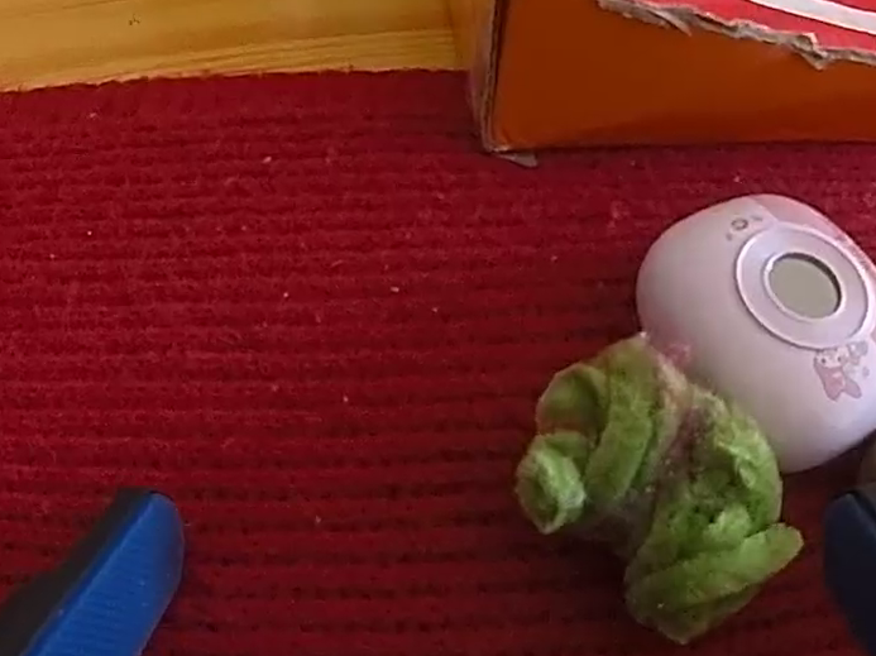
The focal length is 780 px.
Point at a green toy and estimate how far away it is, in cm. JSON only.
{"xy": [656, 506], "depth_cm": 10.3}
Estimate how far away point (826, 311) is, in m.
0.124
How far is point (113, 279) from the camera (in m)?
0.142
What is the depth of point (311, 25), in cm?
20.6
